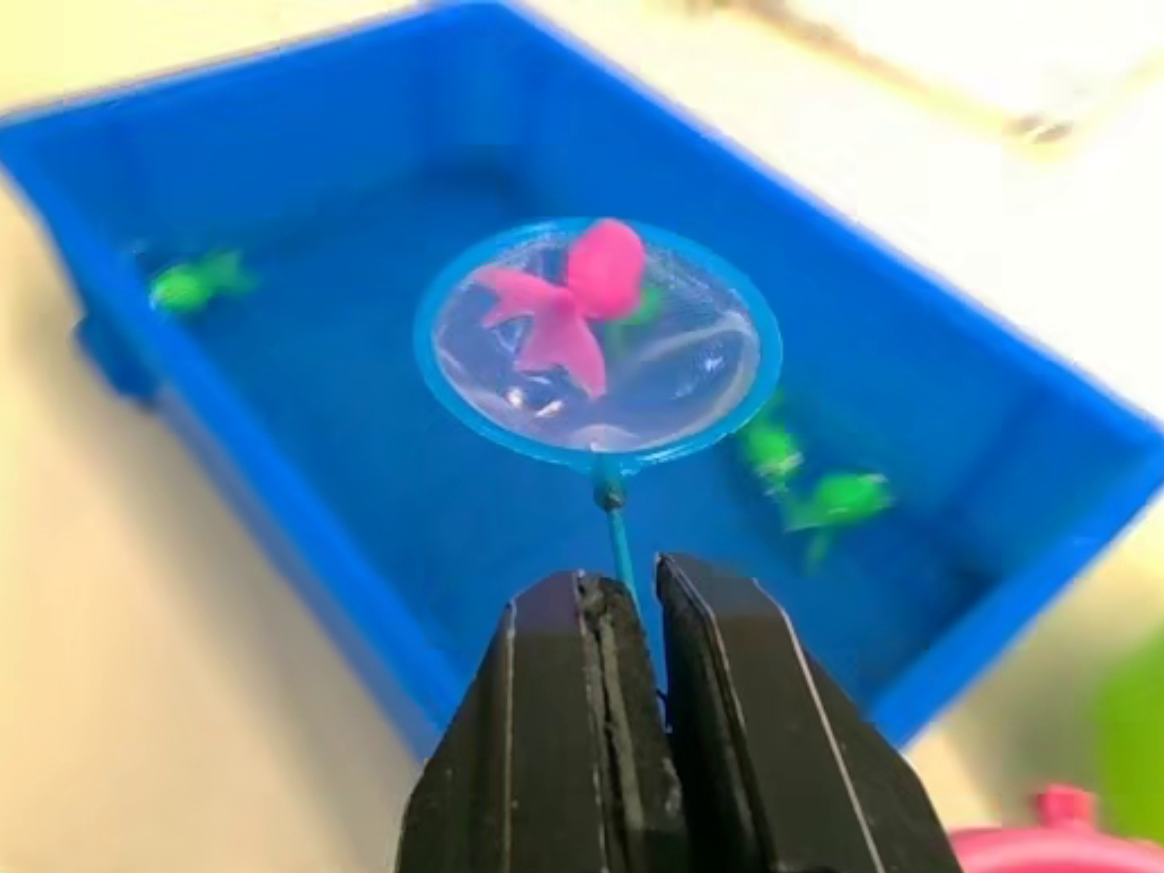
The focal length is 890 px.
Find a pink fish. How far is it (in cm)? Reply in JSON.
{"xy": [605, 260], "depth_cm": 19.1}
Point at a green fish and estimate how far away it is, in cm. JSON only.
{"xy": [190, 283], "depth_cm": 29.6}
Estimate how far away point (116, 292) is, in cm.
23.5
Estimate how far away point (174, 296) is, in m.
0.292
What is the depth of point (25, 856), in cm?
21.5
